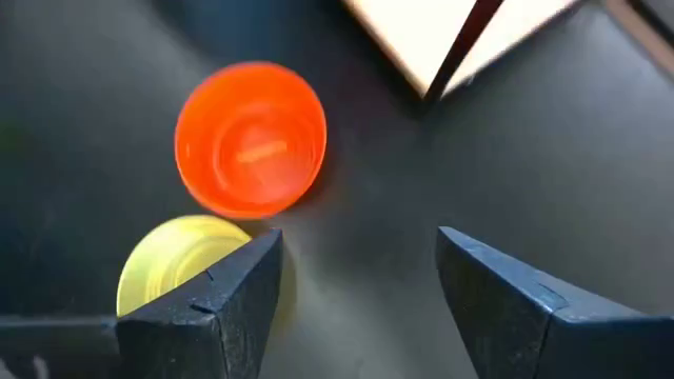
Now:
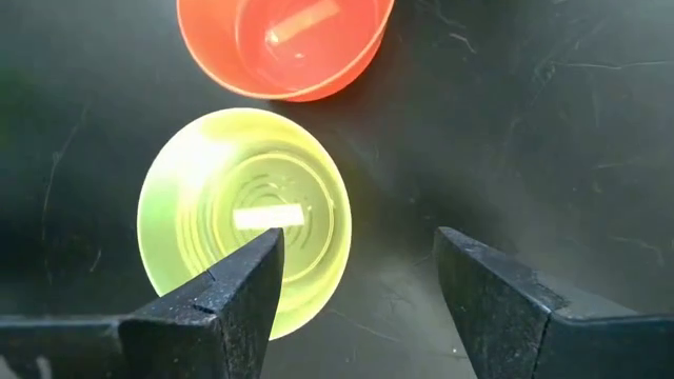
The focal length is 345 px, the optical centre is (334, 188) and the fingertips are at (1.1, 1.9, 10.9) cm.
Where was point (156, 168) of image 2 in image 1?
[138, 252]
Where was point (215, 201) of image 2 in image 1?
[178, 269]
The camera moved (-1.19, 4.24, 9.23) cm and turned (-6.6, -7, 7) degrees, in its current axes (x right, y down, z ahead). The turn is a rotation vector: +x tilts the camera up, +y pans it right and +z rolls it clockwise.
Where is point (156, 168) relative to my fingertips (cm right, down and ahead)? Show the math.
Same point in image 1: (138, 252)
Lens distortion: small
Corrected for the turn = (138, 252) rotated by (6.6, 7, -7) degrees = (199, 228)
Shift in y = 228 − 168 = 60 px
Pixels from centre = 228 − 188 = 40 px
Depth = (focal length × move down − pixels from centre × move ahead) ÷ shift = (345 × 4.24 − 40 × 9.23) ÷ 60 = (1462.8 − 369.2) ÷ 60 = 1093.6 ÷ 60 = 18.2 cm
Right of the camera = (x − centre x) × depth ÷ focal length = (156 − 334) × 18.2 ÷ 345 = -9.4 cm
Down from the camera = (y − centre y) × depth ÷ focal length = (168 − 188) × 18.2 ÷ 345 = -1.1 cm
From the fingertips = (right, down, depth) − fingertips = (-9.4, -1.1, 18.2) − (1.1, 1.9, 10.9) = (-10.5, -3.0, 7.3) cm
Between the fingers? no
